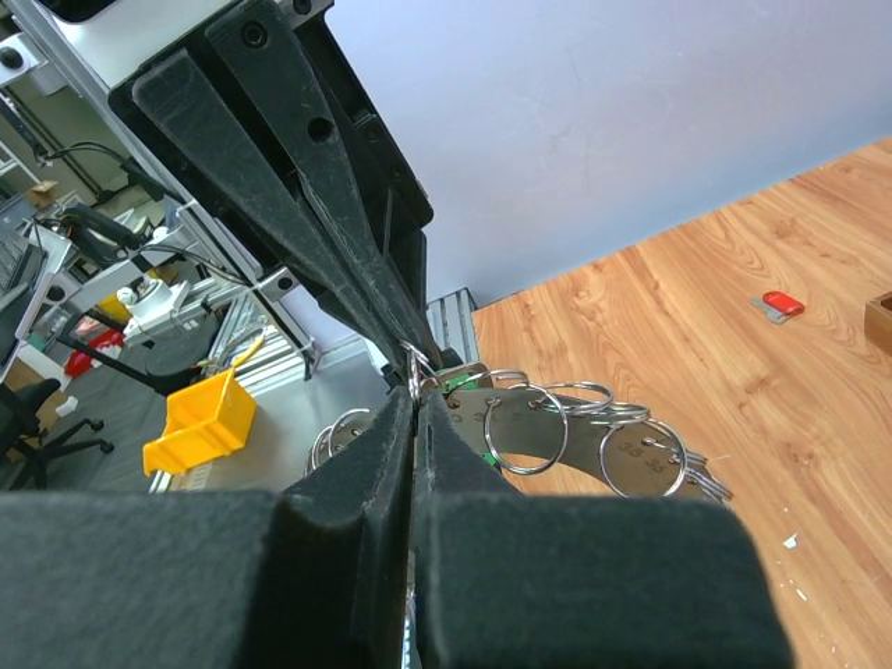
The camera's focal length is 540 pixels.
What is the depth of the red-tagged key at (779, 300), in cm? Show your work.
Real size ~ 4.4 cm
Edge pixels: (766, 293), (801, 313)
Size in the image = sqrt((801 - 766)**2 + (313 - 293)**2) = 40 px
Depth = focal length * real size / size in the image = 540 * 4.4 / 40 = 59.4 cm
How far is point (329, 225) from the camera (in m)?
0.167
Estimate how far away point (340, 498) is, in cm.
7.6
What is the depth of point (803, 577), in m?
0.413
